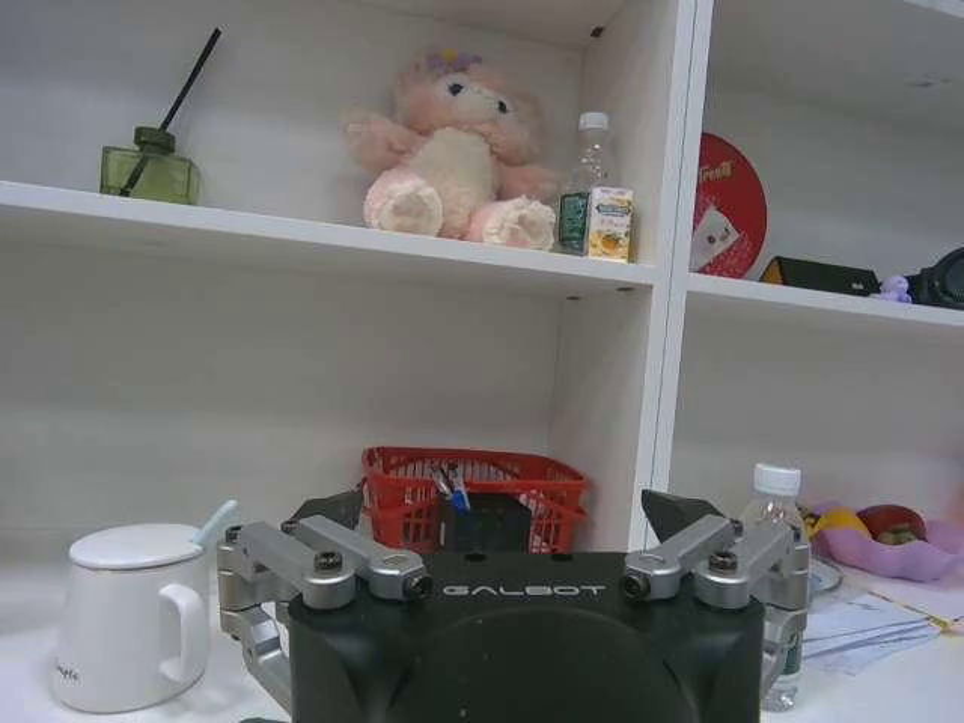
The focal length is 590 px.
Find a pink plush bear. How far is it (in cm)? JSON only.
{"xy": [457, 179], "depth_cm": 63.1}
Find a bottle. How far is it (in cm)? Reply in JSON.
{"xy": [148, 172], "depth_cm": 64.4}
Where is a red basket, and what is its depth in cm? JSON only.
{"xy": [402, 496], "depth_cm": 58.6}
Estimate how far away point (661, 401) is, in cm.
58.5
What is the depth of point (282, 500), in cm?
72.8
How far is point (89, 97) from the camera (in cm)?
66.1
